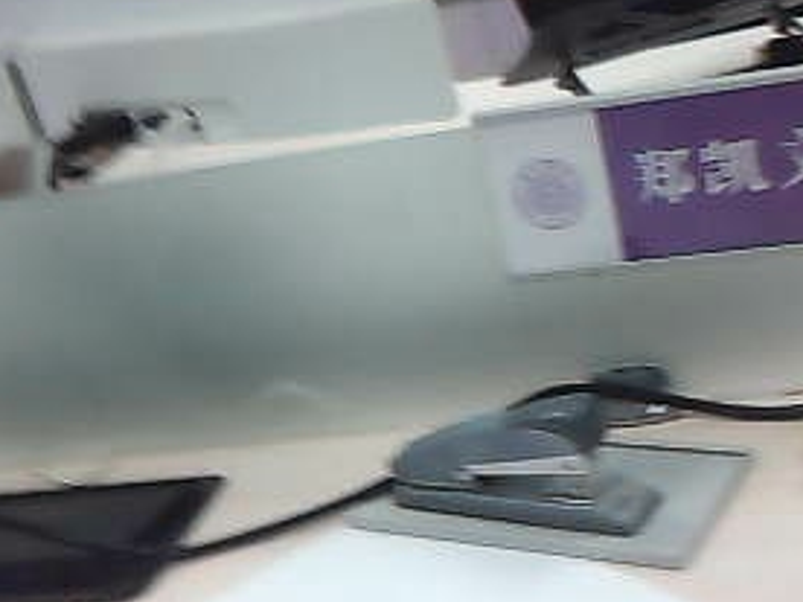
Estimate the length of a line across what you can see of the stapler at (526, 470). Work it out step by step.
Actual size ≈ 5.6 cm
Edges: (526, 405), (526, 522)
Size in the image = 522 - 405 = 117 px
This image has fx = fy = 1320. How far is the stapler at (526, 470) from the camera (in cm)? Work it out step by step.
Distance = focal length · actual size / size in the image = 1320 · 5.6 / 117 = 63.2 cm
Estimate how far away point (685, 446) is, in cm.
64.9
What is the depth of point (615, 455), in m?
0.651
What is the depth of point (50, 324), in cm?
76.5
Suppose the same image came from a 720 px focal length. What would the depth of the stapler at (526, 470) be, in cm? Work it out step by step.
Distance = focal length · actual size / size in the image = 720 · 5.6 / 117 = 34.5 cm
